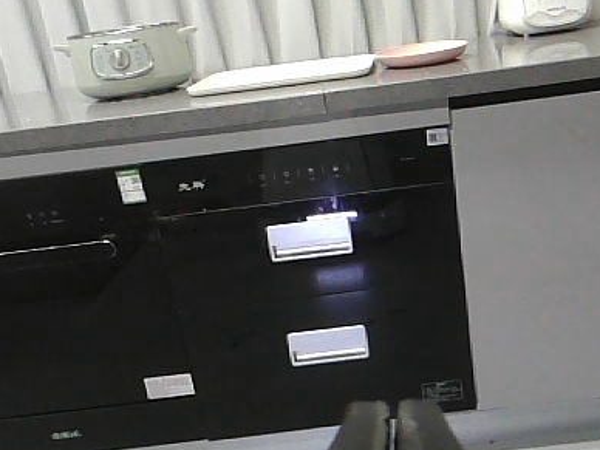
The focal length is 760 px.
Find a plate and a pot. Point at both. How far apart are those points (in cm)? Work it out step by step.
Plate: at (430, 51), depth ~ 162.6 cm
Pot: at (135, 59), depth ~ 158.8 cm
Offset in the image plane ~ 61.4 cm
Depth offset = 162.6 - 158.8 = 3.8 cm
Straight-line distance = sqrt(offset in the image plane**2 + depth offset**2) = sqrt(61.4**2 + 3.8**2) = 61.5 cm
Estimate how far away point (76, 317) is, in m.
1.568
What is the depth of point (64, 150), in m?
1.441
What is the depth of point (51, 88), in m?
1.997
